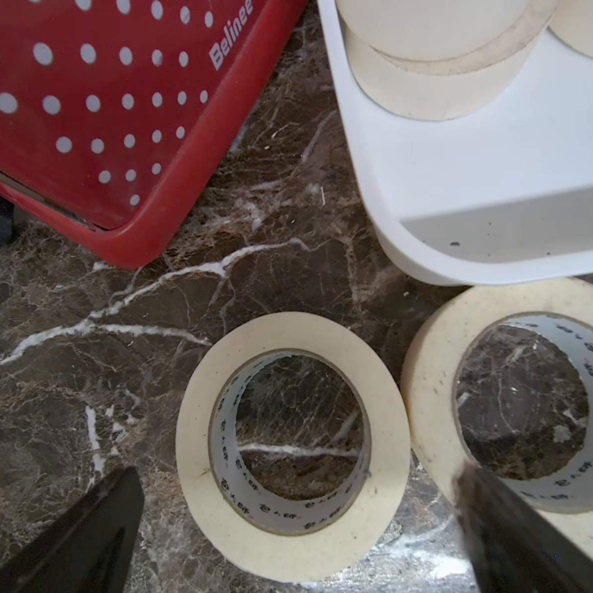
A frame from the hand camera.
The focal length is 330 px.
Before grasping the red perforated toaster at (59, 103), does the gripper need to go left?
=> Yep
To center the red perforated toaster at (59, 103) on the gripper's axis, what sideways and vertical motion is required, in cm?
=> Move 9.4 cm left and 9.2 cm up.
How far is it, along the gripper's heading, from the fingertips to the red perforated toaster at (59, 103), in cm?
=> 8.6 cm ahead.
